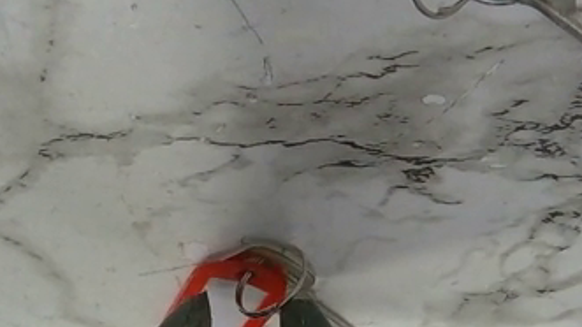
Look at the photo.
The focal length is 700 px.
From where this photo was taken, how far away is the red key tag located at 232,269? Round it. Roughly 15 centimeters
